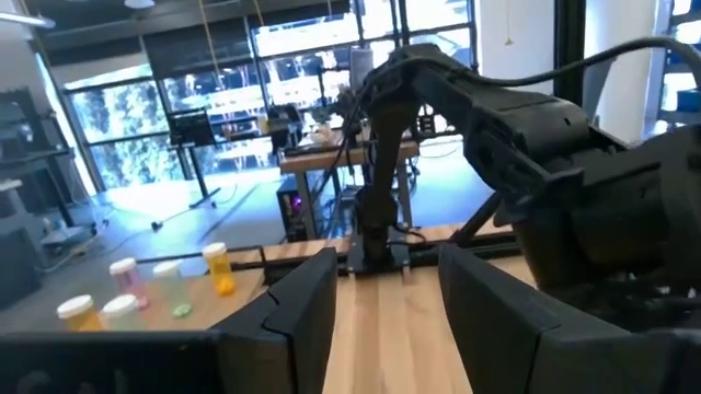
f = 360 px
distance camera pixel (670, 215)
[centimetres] roughly 16 cm
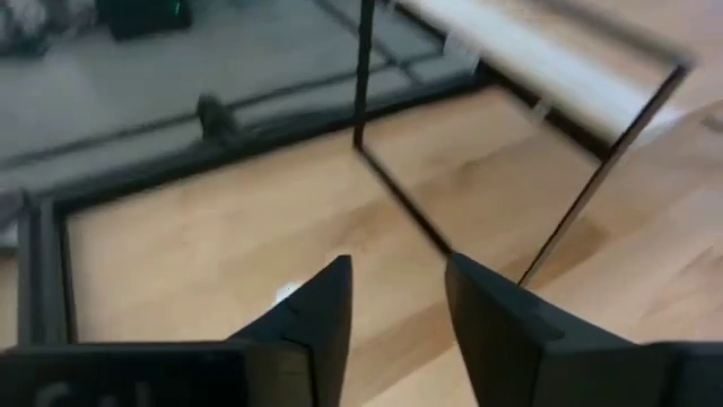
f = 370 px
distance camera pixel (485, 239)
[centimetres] roughly 29 cm
